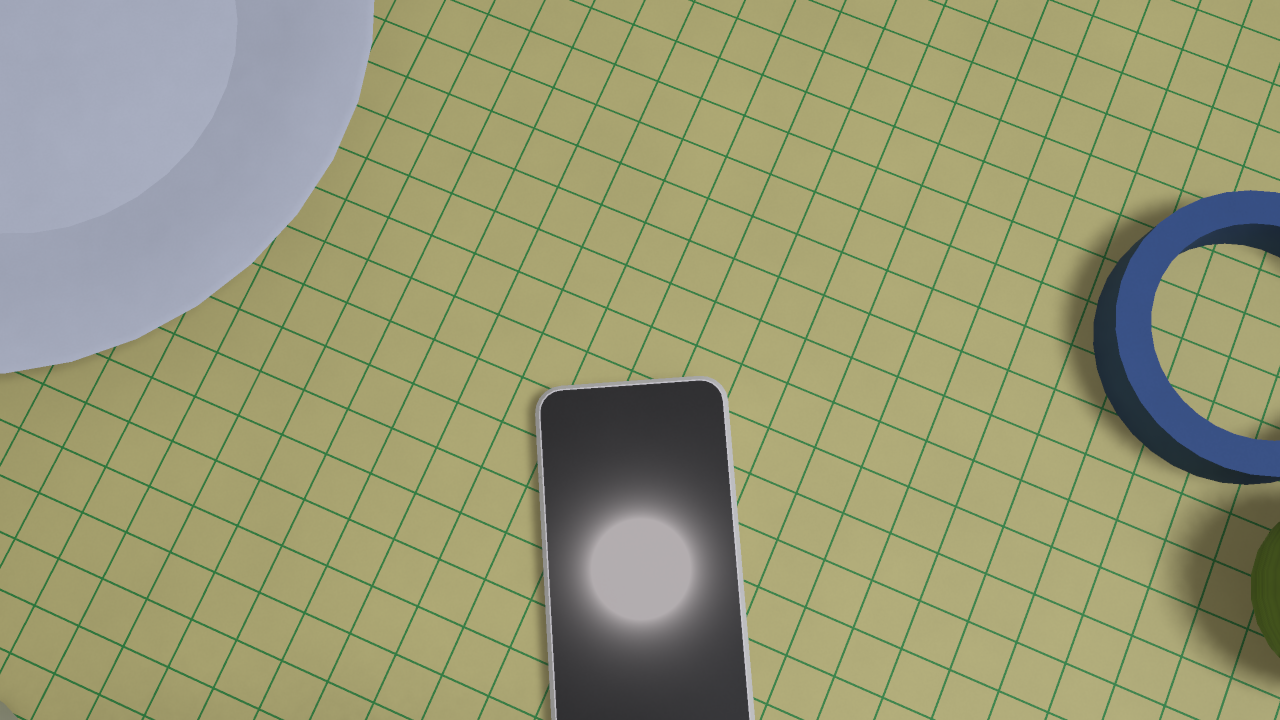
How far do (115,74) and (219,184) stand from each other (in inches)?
2.55

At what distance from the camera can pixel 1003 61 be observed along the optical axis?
19.34 inches

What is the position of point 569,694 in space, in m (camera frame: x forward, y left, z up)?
(0.439, 0.024, -0.113)

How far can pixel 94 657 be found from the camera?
45.3cm

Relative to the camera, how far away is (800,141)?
486mm

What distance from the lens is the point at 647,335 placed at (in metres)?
0.47

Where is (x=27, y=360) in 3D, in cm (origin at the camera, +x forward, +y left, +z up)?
(45.1, 21.2, 0.0)

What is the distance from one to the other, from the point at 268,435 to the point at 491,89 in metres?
0.15

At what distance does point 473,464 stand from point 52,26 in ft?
0.77

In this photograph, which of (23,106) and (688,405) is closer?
(688,405)

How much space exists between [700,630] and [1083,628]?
0.433 ft

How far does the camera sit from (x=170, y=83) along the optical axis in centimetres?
49.2

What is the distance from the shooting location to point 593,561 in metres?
0.45

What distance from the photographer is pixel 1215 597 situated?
0.45 metres

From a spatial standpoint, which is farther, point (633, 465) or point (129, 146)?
point (129, 146)

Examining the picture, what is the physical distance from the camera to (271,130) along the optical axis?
18.82 inches

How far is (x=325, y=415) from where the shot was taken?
469 millimetres

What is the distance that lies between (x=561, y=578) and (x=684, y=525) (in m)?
0.05

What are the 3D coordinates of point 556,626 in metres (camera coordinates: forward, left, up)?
(0.444, 0.028, -0.091)

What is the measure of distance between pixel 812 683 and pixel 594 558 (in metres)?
0.09

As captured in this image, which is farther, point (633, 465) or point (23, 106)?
point (23, 106)
